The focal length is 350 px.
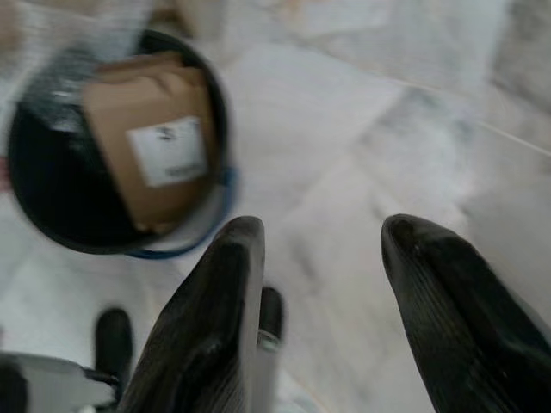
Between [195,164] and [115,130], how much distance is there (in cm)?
11.6

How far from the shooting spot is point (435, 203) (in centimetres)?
69.7

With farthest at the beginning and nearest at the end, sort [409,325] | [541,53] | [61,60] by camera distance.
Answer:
[541,53] > [61,60] > [409,325]

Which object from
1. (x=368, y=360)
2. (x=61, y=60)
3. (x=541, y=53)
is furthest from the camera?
(x=541, y=53)

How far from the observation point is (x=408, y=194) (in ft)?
2.284

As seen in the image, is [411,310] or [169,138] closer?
[411,310]

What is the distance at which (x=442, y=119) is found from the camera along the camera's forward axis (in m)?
0.714

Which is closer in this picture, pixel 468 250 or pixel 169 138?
pixel 468 250

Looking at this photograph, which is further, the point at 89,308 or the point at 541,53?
the point at 541,53

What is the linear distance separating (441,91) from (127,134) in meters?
0.614

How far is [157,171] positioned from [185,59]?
0.167 metres

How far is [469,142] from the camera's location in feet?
2.339

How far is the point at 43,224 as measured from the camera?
419mm

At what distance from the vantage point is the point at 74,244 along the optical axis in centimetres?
41.2

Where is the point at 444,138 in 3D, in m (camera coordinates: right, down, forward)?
(0.348, -0.128, 0.709)

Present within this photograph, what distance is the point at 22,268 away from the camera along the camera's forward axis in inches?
26.51

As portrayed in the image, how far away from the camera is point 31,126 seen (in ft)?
1.564

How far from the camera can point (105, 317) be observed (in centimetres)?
56.1

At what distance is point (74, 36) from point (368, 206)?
1.791ft

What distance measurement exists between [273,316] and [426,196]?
38.2cm

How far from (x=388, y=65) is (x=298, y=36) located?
7.73 inches

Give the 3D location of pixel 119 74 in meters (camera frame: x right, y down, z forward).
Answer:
(-0.191, -0.159, 0.435)

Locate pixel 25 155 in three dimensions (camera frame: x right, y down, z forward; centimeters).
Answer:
(-33.0, -6.2, 46.6)
